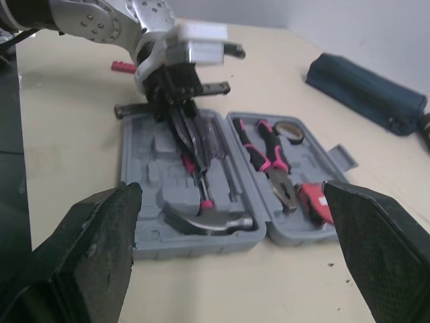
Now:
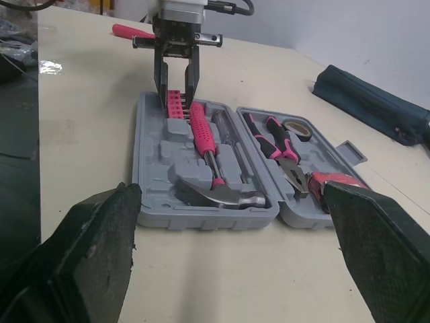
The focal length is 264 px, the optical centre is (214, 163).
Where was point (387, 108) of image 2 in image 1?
[382, 97]
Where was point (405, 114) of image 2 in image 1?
[400, 103]
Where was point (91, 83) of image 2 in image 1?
[77, 97]
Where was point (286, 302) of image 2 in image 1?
out of view
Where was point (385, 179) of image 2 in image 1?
[377, 178]
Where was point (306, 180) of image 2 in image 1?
[296, 191]
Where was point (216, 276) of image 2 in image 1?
[204, 306]
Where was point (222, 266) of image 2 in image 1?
[210, 295]
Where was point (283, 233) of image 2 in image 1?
[272, 252]
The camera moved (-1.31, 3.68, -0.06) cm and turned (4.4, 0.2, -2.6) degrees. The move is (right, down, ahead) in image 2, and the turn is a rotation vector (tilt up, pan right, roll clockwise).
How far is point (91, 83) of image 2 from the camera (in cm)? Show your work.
Same point in image 1: (77, 97)
Lens distortion: small
With the camera's turn undone = (77, 97) rotated by (-4.4, -0.2, 2.6) degrees = (81, 112)
Parallax in y = 112 - 83 = 29 px
Pixels from centre = 112 - 163 = -51 px
Depth = (focal length · move down - pixels from centre · move ahead) / parallax = (264 · 3.68 - (-51) · (-0.06)) / 29 = (971.52 - 3.06) / 29 = 968.46 / 29 = 33.4 cm
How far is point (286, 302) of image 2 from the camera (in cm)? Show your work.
Same point in image 1: out of view, so can't triangulate
Depth ≈ 16.8 cm
